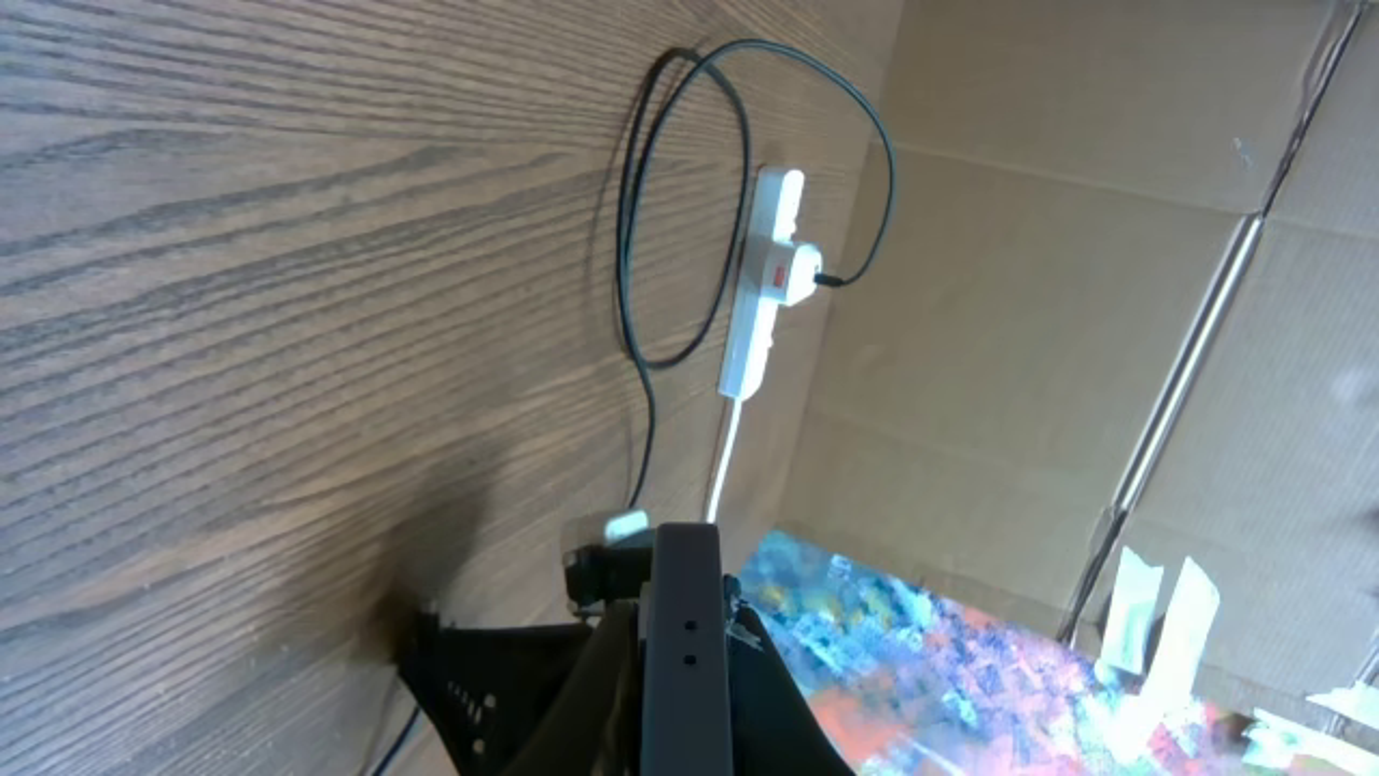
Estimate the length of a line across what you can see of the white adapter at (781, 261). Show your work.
Physical size ≈ 20.0 cm
Endpoints: (759, 386), (798, 171)
Size in pixels = √((798 - 759)² + (386 - 171)²) = 219 px
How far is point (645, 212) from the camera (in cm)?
42.2
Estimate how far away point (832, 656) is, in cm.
115.3
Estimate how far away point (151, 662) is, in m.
0.218
